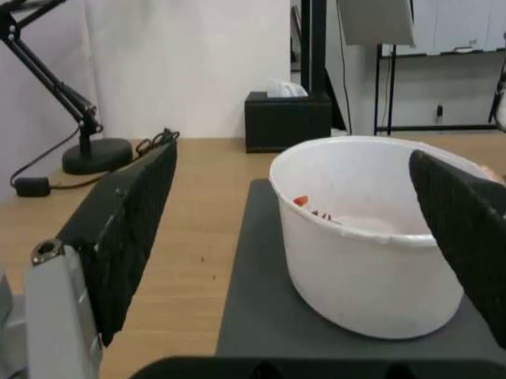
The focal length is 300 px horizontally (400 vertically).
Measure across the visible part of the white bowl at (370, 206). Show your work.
True span: about 22.0 cm
Edge pixels: (348, 329), (383, 138)
Apparent span = sqrt((383 - 348)^2 + (329 - 138)^2) = 194 px
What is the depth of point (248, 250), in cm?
39.4
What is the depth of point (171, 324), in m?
0.301
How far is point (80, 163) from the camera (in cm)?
62.9
